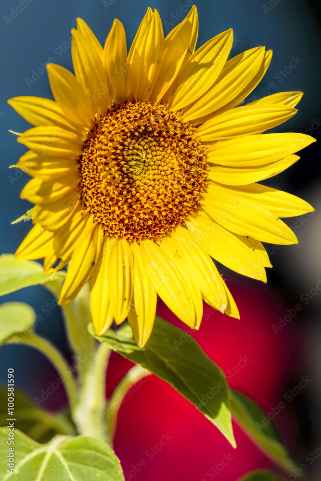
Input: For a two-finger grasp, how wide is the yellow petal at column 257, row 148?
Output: 0.6 inches.
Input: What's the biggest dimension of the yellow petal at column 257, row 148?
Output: 2.1 inches.
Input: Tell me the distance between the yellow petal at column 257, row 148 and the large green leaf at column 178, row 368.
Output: 4.6 inches.
